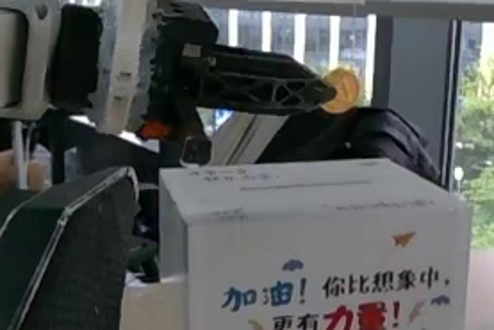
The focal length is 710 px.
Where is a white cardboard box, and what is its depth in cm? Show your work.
Location: (325, 268)
Opposite edges: (189, 321), (465, 307)
Apparent span = √((465 − 189)² + (321 − 307)²) = 276 px
True span ≈ 16.0 cm
Depth = focal length × true span ÷ apparent span = 710 × 16.0 ÷ 276 = 41.2 cm
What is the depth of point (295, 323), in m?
0.382
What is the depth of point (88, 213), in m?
0.082
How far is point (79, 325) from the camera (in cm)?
7.6
